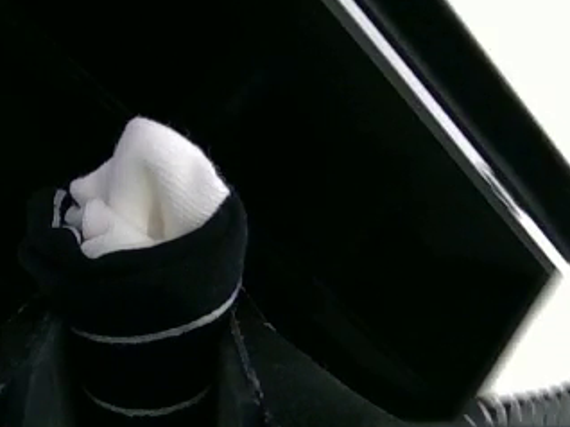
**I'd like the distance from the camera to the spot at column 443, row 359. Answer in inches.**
13.5 inches

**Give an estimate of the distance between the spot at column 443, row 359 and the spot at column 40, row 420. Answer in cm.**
29.4 centimeters

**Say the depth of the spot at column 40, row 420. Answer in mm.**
70 millimeters

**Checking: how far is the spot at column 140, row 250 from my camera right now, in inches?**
4.4 inches

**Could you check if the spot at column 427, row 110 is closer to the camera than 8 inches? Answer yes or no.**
no

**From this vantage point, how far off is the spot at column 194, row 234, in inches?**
4.6 inches

